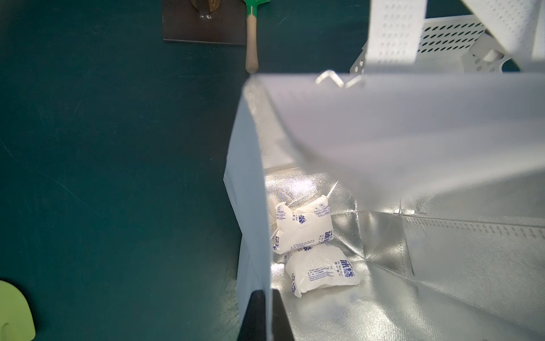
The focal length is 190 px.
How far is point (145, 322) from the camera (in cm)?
27.8
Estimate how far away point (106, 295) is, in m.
0.27
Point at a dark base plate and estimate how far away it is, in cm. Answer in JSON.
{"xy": [222, 29], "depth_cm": 32.6}
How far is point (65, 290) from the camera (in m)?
0.27
